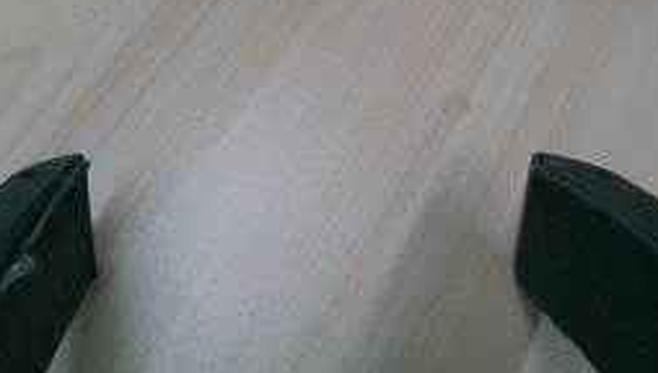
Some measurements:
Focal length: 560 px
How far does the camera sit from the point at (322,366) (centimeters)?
10.0 centimeters
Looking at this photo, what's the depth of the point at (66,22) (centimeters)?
12.3 centimeters
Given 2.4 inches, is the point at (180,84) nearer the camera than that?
No
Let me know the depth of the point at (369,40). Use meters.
0.132 meters
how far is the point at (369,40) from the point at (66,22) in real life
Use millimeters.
72 millimeters
